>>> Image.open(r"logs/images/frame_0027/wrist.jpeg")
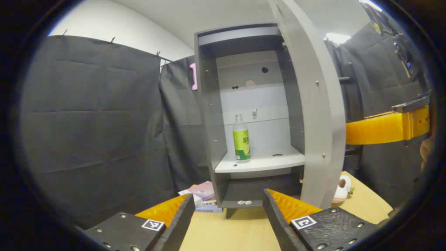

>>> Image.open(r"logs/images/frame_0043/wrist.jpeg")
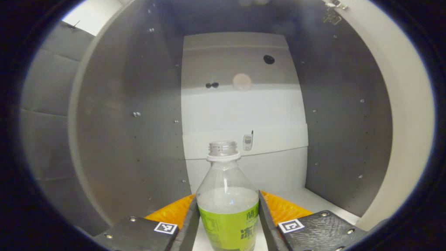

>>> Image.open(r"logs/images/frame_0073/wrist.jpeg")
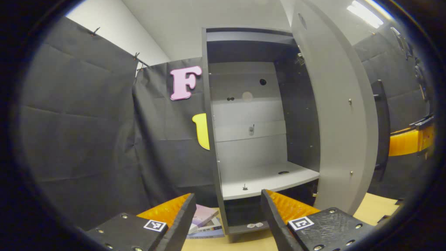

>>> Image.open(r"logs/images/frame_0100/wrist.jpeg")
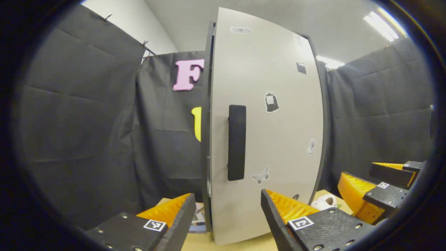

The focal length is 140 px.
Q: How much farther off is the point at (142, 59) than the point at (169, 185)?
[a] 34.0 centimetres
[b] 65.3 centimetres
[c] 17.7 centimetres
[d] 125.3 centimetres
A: [c]
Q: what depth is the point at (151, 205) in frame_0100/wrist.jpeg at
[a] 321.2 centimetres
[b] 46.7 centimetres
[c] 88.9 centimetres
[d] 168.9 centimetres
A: [c]
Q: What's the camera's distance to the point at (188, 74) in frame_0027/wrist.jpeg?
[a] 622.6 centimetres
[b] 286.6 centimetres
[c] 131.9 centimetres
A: [c]
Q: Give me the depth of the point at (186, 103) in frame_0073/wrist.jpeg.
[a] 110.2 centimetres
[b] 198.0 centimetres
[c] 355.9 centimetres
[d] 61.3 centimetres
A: [a]
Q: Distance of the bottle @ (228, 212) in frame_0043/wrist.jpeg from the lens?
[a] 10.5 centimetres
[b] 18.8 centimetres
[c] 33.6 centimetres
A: [a]
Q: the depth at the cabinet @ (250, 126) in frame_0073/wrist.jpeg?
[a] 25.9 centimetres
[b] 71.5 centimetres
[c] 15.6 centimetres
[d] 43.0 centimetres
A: [b]
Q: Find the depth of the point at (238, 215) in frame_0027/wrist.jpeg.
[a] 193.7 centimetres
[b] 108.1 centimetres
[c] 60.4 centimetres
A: [c]
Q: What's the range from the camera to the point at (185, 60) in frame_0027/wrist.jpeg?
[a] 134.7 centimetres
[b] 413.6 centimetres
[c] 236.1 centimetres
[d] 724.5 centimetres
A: [a]
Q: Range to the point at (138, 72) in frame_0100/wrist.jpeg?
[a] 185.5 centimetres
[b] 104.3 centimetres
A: [b]
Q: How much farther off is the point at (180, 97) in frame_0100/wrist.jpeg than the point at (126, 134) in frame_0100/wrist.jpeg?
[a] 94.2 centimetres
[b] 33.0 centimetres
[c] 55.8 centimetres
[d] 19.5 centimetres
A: [d]
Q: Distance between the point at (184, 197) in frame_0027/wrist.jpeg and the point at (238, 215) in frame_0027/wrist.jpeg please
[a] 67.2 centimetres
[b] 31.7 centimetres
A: [a]
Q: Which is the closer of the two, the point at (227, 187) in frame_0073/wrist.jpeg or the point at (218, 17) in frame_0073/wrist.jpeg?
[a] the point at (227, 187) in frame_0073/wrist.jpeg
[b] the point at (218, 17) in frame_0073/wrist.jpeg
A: [a]
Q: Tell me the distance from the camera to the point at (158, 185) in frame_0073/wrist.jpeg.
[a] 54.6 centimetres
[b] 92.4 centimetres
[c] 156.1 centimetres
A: [b]
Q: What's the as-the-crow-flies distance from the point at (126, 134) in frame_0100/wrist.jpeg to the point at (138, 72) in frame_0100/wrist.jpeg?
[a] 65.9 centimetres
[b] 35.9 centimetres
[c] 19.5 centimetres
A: [a]
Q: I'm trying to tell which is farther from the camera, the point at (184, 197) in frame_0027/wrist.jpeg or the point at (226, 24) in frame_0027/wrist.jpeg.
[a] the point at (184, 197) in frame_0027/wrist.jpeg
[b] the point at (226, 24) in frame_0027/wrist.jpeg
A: [b]
